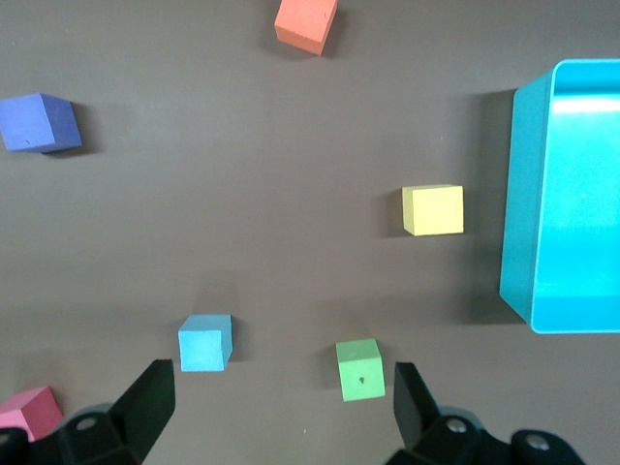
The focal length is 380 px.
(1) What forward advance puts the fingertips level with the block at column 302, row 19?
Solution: That'd be 0.315 meters.
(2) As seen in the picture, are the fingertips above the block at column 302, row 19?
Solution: No.
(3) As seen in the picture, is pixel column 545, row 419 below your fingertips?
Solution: Yes.
